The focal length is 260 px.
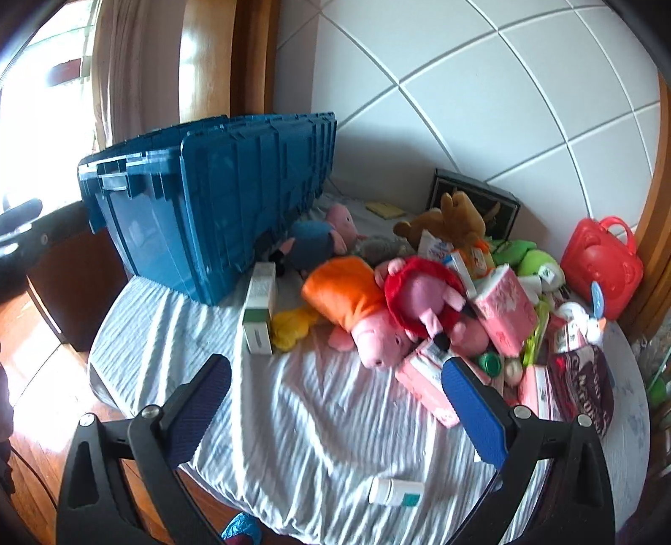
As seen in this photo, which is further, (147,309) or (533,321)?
(147,309)

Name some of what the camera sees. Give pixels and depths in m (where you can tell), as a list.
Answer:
- red toy case [601,263]
- floor [35,378]
- small white bottle [394,492]: 0.201 m
- white-green box [259,309]: 0.352 m
- red-clad pig plush [423,292]: 0.327 m
- orange-clad pig plush [356,301]: 0.370 m

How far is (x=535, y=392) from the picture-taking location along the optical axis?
0.28m

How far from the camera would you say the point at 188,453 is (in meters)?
0.06

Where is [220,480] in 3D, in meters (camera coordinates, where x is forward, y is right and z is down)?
(0.212, -0.138, 0.247)

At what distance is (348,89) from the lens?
2.365 ft

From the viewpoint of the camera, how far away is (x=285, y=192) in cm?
48.3

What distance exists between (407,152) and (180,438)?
90.3 centimetres

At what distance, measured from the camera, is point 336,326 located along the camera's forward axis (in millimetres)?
411

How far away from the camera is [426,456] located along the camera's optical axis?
0.846 ft

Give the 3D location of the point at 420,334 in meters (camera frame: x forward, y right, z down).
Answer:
(0.337, 0.117, 0.084)

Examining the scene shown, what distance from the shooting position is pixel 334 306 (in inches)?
14.85

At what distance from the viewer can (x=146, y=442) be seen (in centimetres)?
4.7

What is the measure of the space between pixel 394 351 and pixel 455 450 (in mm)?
173

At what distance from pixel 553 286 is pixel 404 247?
13.75 inches

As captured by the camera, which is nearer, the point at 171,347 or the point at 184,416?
the point at 184,416

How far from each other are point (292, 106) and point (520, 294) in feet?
3.04

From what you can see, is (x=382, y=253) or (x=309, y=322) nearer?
(x=309, y=322)
